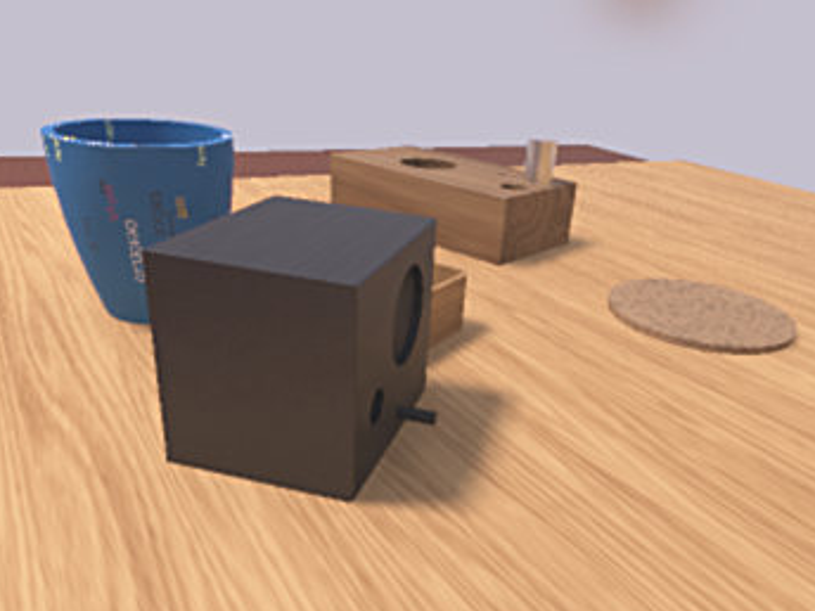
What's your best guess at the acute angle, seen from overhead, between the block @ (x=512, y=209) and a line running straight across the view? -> 42 degrees
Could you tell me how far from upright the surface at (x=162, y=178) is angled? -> 4 degrees
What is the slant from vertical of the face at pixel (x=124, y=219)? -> 8 degrees
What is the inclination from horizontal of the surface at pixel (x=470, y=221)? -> 90 degrees
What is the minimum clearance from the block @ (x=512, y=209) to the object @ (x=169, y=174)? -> 14 cm
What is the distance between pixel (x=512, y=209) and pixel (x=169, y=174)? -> 19 cm
